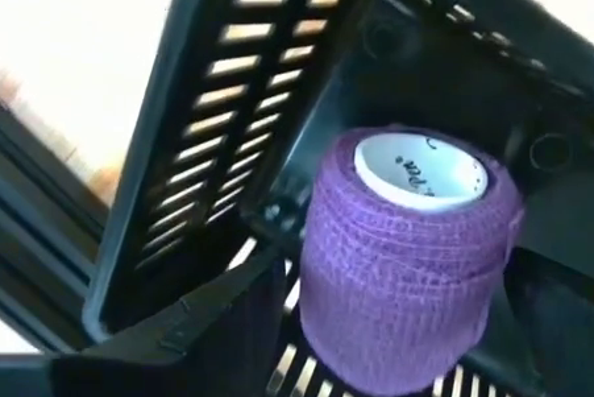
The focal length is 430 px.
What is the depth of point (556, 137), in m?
0.109
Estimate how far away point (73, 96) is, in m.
0.142
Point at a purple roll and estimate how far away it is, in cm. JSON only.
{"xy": [408, 261], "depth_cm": 8.2}
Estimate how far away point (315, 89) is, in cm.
11.8
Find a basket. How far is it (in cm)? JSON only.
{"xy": [237, 106], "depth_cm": 9.2}
